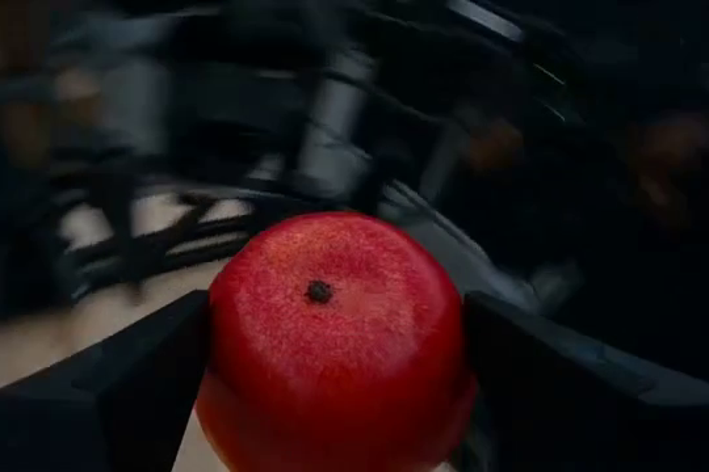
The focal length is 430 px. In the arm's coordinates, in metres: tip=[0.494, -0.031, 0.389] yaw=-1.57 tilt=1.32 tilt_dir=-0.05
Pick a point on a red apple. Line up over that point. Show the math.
Red apple: pixel (335, 342)
Where the gripper would land: (344, 314)
Gap right in the picture ~ -0.005 m
Gap up in the picture ~ -0.019 m
Picture right, in the arm's axes = (cos(yaw), sin(yaw)) = (cos(-1.57), sin(-1.57)) = (0.001, -1.000)
Picture up, in the arm's axes = (-sin(yaw), cos(yaw)) = (1.000, 0.001)
Move = gap right * picture right + gap up * picture up = -0.005 * (0.001, -1.000) + (-0.019) * (1.000, 0.001) = (-0.019, 0.005) m
New position = tip + move = (0.494, -0.031) + (-0.019, 0.005) = (0.475, -0.026) m
Length of the move = sqrt((-0.019)**2 + 0.005**2) = 0.01965 m
Lined up before the move (within 0.02 m)? 0.01965 < 0.02, so yes
